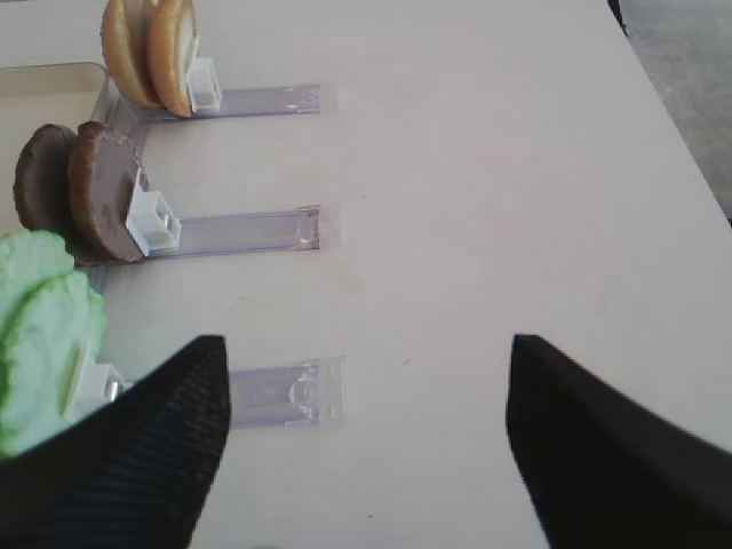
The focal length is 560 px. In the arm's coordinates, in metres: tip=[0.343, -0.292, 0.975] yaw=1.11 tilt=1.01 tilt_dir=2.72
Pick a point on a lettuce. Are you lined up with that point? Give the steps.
Lettuce: pixel (40, 332)
Spot straight below the gripper: (388, 542)
Gap right in the image ~ -0.159 m
Gap up in the image ~ 0.075 m
Image right, in the arm's axes = (cos(yaw), sin(yaw)) = (cos(1.11), sin(1.11)) = (0.445, 0.896)
Image up, in the arm's axes = (-sin(yaw), cos(yaw)) = (-0.896, 0.445)
Move = gap right * image right + gap up * image up = -0.159 * (0.445, 0.896) + 0.075 * (-0.896, 0.445) = (-0.138, -0.109) m
Target = tip + move = (0.343, -0.292) + (-0.138, -0.109) = (0.205, -0.401) m
Distance to move = sqrt((-0.138)**2 + (-0.109)**2) = 0.176 m
Lined up (within 0.02 m)? 0.176 >= 0.02, so no
